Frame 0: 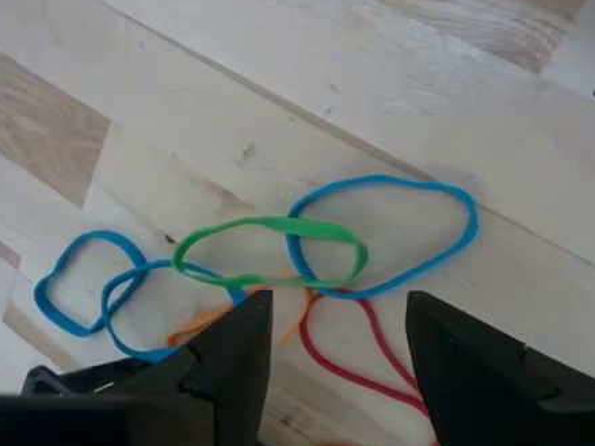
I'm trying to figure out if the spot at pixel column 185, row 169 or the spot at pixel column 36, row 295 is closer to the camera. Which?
the spot at pixel column 185, row 169
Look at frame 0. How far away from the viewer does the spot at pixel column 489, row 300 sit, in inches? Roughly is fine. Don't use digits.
six inches
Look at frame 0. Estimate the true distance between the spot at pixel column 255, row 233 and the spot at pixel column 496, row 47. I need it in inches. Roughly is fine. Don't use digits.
four inches
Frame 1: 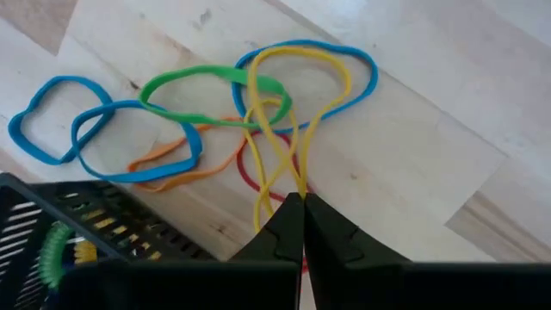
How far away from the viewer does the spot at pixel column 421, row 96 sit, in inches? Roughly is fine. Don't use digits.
five inches
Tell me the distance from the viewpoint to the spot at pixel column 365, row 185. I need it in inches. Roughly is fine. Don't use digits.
six inches
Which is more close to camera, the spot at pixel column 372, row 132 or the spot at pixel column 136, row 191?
the spot at pixel column 372, row 132
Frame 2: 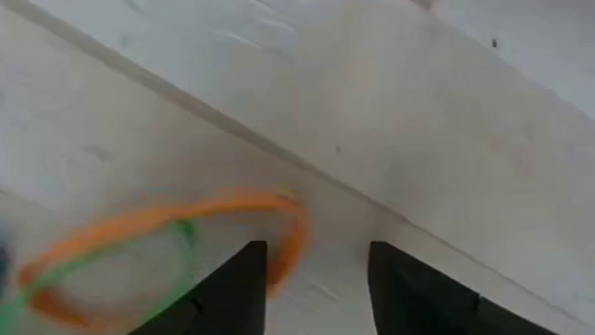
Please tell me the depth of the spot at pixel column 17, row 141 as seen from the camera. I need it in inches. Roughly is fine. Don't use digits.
four inches
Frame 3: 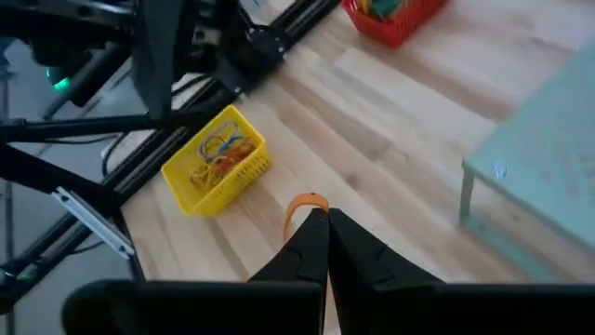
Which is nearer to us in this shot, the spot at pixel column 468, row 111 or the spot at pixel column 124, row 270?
the spot at pixel column 468, row 111
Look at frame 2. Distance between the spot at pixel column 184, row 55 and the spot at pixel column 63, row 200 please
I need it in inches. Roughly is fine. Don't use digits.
two inches
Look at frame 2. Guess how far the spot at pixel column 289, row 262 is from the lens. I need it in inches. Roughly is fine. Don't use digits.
four inches
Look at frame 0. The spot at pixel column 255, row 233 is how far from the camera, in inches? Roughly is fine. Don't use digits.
seven inches
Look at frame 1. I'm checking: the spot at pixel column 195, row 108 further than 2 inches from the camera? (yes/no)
yes
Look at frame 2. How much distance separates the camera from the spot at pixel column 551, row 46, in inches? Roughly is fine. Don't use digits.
four inches
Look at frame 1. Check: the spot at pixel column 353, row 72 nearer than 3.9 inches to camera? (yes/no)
no
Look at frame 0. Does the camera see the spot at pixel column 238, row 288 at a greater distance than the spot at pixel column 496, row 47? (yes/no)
yes
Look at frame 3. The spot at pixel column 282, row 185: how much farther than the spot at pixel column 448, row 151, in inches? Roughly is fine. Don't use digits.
three inches
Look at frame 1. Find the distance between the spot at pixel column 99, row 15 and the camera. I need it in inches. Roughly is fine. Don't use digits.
six inches
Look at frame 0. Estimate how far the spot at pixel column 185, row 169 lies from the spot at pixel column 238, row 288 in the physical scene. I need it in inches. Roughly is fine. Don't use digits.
two inches
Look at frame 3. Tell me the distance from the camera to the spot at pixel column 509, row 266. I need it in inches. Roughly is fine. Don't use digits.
twelve inches
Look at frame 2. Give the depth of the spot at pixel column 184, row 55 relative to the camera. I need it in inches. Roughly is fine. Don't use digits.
four inches
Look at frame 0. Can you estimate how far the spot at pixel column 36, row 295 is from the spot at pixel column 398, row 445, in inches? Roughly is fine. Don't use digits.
seven inches
